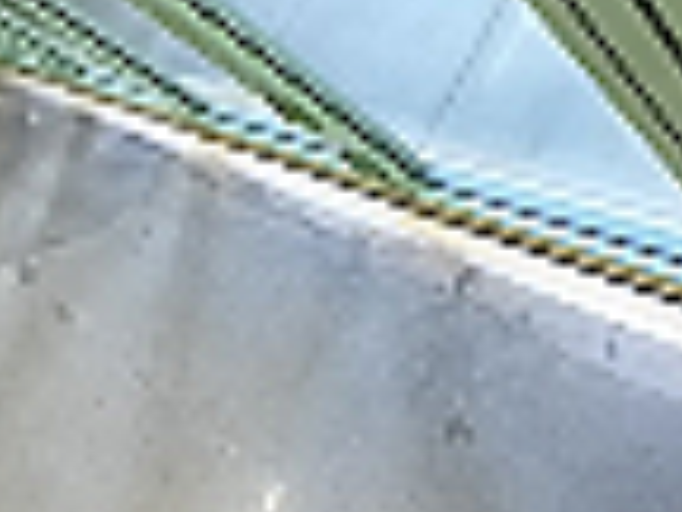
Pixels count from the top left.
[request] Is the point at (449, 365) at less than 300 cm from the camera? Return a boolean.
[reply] True
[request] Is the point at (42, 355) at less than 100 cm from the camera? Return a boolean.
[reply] False
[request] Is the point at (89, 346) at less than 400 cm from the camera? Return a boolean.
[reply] True
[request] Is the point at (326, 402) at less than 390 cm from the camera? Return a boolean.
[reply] True
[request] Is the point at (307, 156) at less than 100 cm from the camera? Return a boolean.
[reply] False
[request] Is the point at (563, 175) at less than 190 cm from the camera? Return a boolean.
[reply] True
